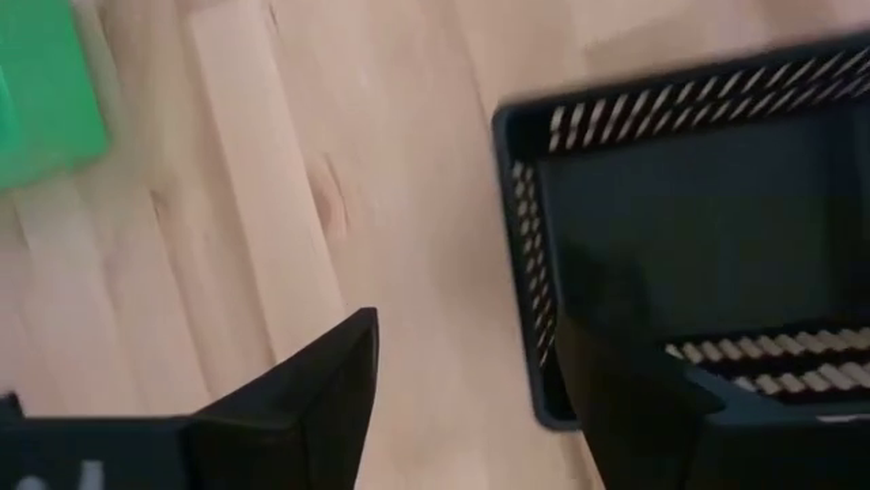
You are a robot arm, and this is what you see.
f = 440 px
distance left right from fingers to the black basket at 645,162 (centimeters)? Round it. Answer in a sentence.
Lining my fingers up with the black basket at 645,162 takes a sideways move of 8 cm to the right.
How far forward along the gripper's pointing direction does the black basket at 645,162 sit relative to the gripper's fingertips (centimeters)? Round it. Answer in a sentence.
The fingertips would come level with the black basket at 645,162 after a forward move of 9 cm.
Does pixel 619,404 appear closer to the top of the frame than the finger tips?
No.
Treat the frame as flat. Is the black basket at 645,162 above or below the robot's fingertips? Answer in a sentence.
In the frame, the black basket at 645,162 is above the robot's fingertips.
